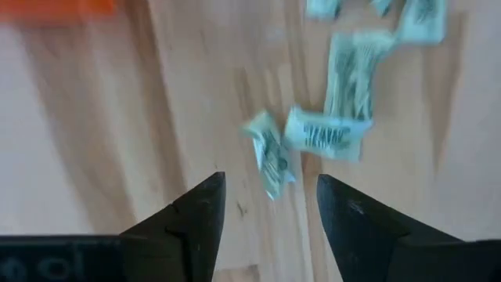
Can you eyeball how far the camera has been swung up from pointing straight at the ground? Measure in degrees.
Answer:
11 deg
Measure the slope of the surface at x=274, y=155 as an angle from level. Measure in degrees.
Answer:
14 deg
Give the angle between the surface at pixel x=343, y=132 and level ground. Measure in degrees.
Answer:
18 deg
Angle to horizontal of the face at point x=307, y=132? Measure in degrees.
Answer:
22 deg
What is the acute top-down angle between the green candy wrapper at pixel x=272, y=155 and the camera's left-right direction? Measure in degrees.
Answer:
71 deg
